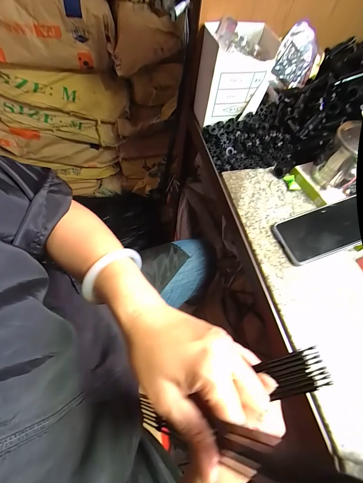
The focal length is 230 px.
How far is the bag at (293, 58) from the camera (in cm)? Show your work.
Edges: (307, 22), (284, 87)
Physical span ≈ 14.3 cm
Span in pixels = √((307 − 284)² + (87 − 22)²) = 69 px
Depth = focal length × physical span / span in pixels = 230 × 14.3 / 69 = 47.7 cm
